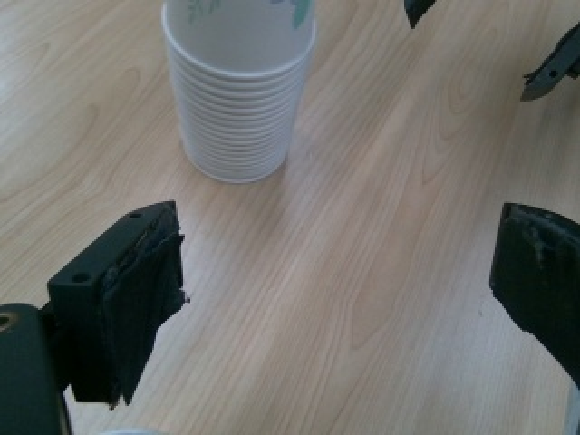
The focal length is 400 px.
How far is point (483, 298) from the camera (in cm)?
24.9
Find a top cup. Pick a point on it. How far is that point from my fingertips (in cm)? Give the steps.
Where the fingertips would meet: at (330, 244), depth ≈ 11.4 cm
Top cup: at (245, 37), depth ≈ 15.8 cm
Forward = object depth − fingertip depth = 15.8 − 11.4 = 4.4 cm
Right of the fingertips ≈ -3.0 cm
Down from the fingertips ≈ -8.0 cm
Total distance = √(forward² + right² + down²) = √(4.4² + (-3.0)² + (-8.0)²) = 9.6 cm
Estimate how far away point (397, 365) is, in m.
0.223
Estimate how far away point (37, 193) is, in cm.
23.3
